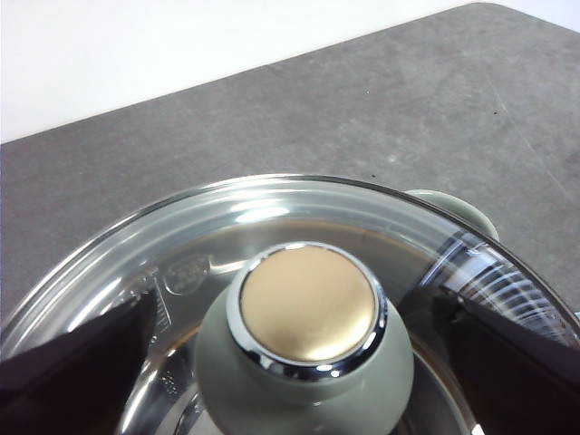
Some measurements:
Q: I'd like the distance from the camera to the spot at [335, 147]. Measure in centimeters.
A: 49.7 centimeters
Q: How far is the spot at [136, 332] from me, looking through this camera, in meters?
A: 0.114 meters
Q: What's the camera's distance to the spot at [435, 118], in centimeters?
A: 54.3 centimeters
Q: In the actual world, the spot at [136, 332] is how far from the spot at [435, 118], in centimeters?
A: 51.2 centimeters
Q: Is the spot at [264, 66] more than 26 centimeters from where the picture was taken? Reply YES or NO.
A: YES
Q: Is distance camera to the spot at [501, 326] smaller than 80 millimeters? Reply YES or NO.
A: NO
